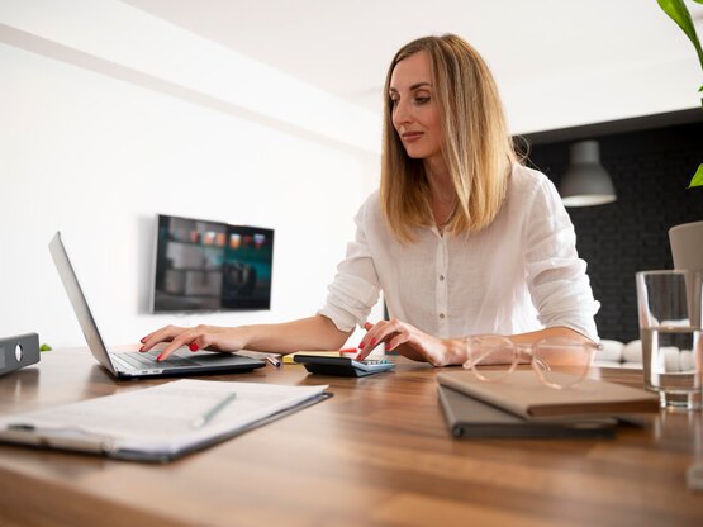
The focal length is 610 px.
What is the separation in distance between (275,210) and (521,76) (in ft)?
8.23

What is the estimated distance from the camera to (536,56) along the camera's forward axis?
500 centimetres

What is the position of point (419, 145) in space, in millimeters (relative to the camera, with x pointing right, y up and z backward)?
(185, 320, -1655)

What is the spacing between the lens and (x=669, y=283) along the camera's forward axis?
26.4 inches

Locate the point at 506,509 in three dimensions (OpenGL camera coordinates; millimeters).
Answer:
(93, -148, -367)

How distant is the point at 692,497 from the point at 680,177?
21.0ft

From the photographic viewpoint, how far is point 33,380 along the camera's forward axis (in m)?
0.96

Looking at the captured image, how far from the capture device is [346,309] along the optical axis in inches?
62.4

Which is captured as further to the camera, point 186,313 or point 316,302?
point 316,302

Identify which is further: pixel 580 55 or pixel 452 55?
pixel 580 55

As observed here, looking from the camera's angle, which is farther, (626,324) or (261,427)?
(626,324)

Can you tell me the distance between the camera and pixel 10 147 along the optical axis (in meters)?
3.58

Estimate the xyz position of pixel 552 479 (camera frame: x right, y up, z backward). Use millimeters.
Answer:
(140, -150, -425)

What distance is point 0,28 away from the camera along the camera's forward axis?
3.40 metres

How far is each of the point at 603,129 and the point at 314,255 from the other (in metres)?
3.02

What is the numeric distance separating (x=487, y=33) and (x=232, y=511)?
474cm

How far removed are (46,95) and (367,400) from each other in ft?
12.3

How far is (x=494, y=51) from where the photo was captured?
4904 millimetres

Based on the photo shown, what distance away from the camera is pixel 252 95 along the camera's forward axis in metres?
5.00

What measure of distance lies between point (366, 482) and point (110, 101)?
14.0 ft

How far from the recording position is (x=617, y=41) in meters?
4.72

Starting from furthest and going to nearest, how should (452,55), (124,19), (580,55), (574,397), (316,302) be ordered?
(316,302)
(580,55)
(124,19)
(452,55)
(574,397)

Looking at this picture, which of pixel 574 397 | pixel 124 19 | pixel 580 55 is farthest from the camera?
pixel 580 55
